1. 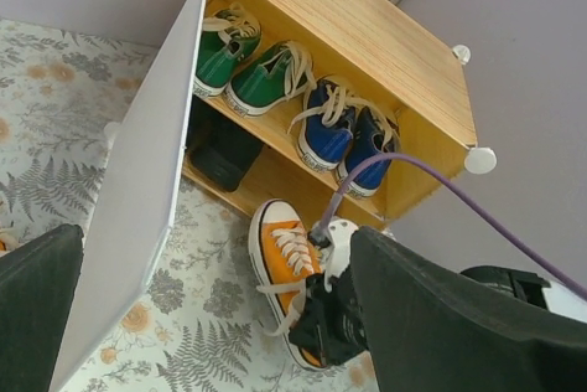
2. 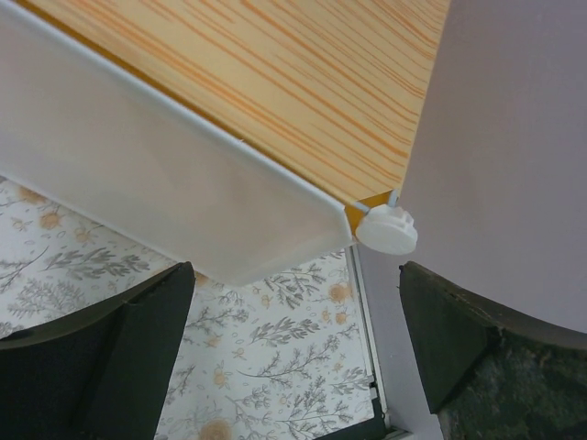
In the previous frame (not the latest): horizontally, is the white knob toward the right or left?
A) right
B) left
A
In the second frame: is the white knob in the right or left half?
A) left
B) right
B
